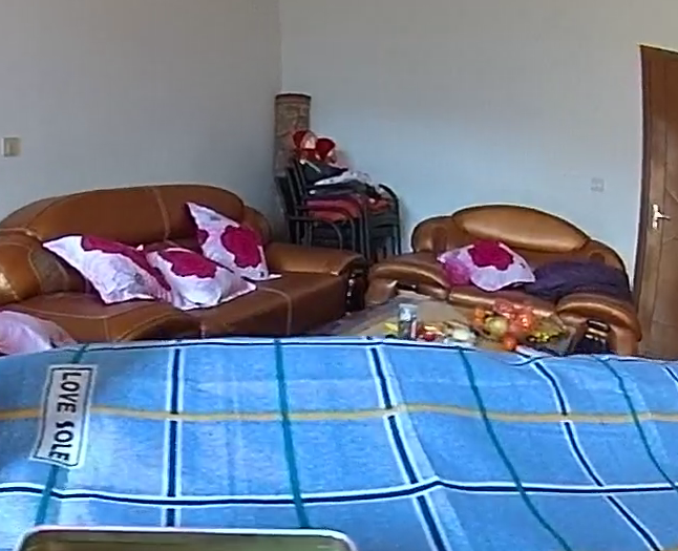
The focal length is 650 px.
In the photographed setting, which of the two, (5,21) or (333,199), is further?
(333,199)

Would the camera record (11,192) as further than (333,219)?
No

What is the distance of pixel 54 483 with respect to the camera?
1.157 ft

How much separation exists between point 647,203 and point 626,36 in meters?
1.13

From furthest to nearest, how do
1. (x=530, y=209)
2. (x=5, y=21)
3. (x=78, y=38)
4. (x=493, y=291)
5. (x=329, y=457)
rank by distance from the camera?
(x=530, y=209) > (x=493, y=291) > (x=78, y=38) > (x=5, y=21) > (x=329, y=457)

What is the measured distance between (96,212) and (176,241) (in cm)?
45.8

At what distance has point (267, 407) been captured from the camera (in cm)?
44.9

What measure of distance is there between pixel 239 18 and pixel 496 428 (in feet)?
14.03

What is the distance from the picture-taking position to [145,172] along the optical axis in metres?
3.41

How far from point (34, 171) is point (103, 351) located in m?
2.56

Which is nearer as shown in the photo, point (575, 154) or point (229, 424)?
point (229, 424)

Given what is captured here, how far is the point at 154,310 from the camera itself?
218.3 cm

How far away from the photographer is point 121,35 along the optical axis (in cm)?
318.4

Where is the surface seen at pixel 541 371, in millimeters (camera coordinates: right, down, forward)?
(178, 72, 540)

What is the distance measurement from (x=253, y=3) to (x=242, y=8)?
0.540 feet

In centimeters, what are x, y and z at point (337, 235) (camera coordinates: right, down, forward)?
(-0.3, -25.6, 414.6)

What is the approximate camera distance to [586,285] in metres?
3.55

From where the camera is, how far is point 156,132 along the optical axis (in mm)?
3481

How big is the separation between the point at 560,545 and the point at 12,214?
108.13 inches

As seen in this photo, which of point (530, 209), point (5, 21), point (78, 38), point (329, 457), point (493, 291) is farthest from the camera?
point (530, 209)

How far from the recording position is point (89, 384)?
433 mm

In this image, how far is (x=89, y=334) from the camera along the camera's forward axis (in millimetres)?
1934

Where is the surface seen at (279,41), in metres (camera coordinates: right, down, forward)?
(-0.343, -1.814, 4.732)
